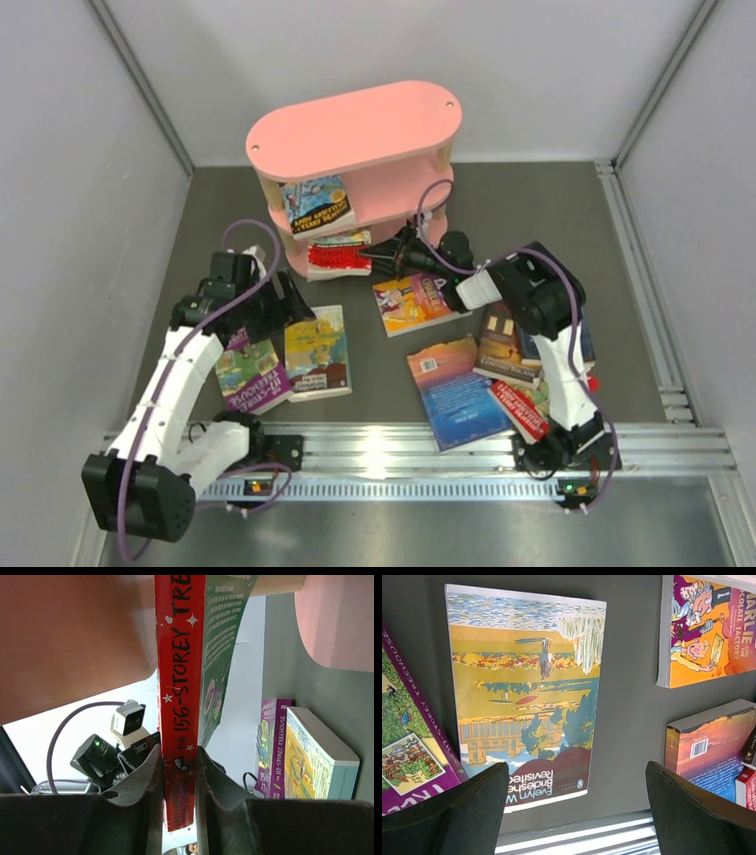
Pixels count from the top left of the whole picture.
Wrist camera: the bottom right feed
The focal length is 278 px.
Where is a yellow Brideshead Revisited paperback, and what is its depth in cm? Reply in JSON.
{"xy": [525, 691], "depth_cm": 23.3}
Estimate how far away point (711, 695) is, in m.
0.378
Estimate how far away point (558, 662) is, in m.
0.236
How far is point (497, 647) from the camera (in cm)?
20.9
